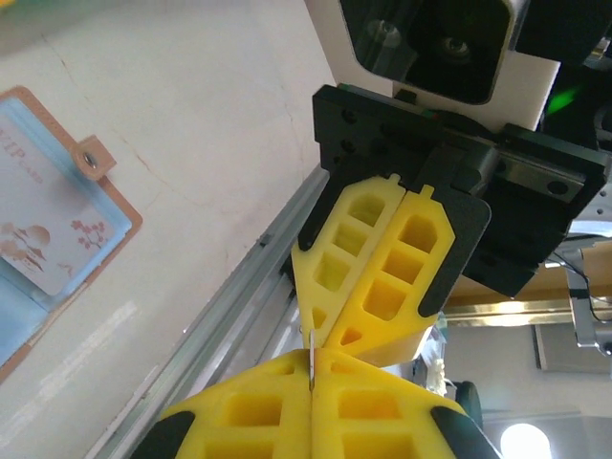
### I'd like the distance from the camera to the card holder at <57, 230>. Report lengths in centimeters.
The camera depth at the card holder at <57, 230> is 21 centimetres.

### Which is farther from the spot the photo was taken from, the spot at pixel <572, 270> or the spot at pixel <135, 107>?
Between the spot at pixel <572, 270> and the spot at pixel <135, 107>, the greater distance from the camera belongs to the spot at pixel <572, 270>.

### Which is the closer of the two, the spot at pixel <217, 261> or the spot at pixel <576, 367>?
When the spot at pixel <217, 261> and the spot at pixel <576, 367> are compared by distance to the camera, the closer is the spot at pixel <217, 261>.

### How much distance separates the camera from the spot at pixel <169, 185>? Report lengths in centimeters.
The z-distance from the camera to the spot at pixel <169, 185> is 29 centimetres.

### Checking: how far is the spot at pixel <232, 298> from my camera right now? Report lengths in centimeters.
The distance from the camera to the spot at pixel <232, 298> is 33 centimetres.

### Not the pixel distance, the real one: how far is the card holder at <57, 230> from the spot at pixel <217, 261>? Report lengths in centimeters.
The segment joining the card holder at <57, 230> and the spot at pixel <217, 261> has a length of 13 centimetres.

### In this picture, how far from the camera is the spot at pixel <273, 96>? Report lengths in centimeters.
The z-distance from the camera to the spot at pixel <273, 96> is 44 centimetres.

